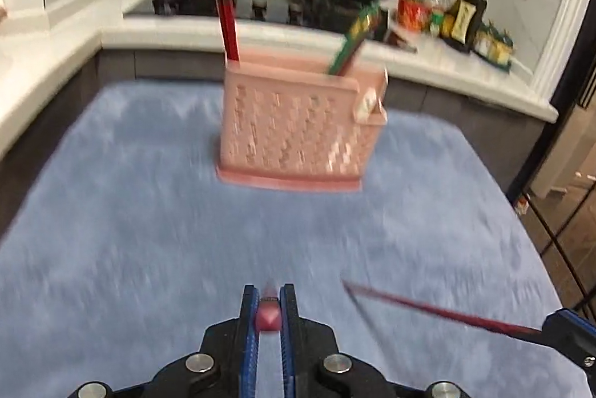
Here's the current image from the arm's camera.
Judging by eye, the black hob is 0.908 m from the camera.
The width across the pink perforated utensil basket works out to 0.178 m.
In this image, the depth of the pink perforated utensil basket is roughly 0.372 m.
